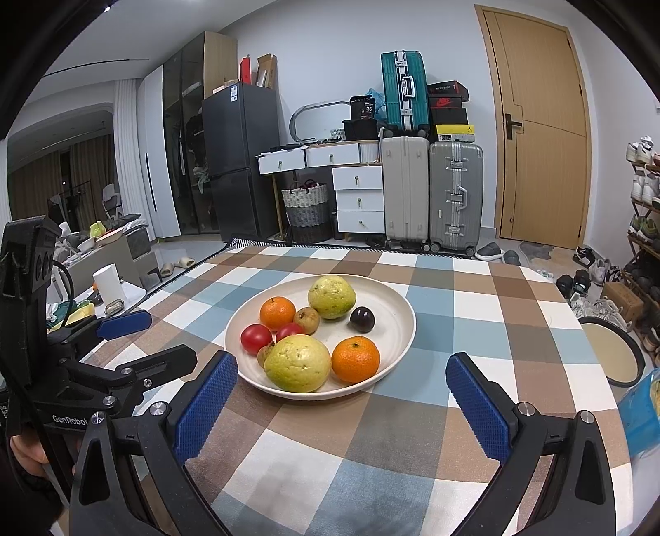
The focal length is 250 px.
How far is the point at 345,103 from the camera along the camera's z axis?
1.898 m

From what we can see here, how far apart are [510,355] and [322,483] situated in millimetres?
212

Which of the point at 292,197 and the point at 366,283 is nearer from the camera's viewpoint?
the point at 366,283

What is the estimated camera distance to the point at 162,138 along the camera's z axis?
91.98 inches

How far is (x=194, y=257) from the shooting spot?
2.285m

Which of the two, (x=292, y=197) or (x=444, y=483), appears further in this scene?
(x=292, y=197)

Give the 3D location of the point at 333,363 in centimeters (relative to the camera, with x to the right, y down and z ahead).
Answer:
(-0.7, 6.4, 20.3)

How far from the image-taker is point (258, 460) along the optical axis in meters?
0.146

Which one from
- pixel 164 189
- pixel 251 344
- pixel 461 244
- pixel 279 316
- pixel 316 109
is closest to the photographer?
pixel 251 344

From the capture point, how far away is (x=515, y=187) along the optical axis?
1813 millimetres

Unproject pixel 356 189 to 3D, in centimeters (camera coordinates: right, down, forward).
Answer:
(10.8, -70.8, 178.1)

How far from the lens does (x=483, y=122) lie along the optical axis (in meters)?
1.649

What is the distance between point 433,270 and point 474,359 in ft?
0.672

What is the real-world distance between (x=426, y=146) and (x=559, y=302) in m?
1.558

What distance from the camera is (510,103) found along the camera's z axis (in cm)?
144.3

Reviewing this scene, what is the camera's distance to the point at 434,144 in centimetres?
144.2

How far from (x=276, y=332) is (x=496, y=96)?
2.568m
